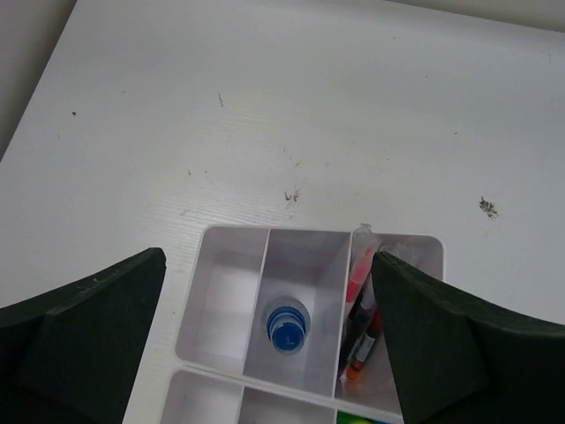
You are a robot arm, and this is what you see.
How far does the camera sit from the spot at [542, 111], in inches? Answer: The depth of the spot at [542, 111] is 15.2 inches.
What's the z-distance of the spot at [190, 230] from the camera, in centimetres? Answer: The camera is separated from the spot at [190, 230] by 32.0 centimetres.
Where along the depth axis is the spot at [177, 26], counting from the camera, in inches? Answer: Relative to the camera, the spot at [177, 26] sits at a depth of 15.7 inches.
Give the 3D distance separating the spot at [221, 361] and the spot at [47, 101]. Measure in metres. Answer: Going straight from the spot at [221, 361] to the spot at [47, 101] covers 0.322 metres.
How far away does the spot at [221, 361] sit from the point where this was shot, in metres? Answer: The spot at [221, 361] has a depth from the camera of 0.252 metres.
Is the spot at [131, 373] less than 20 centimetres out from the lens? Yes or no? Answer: Yes
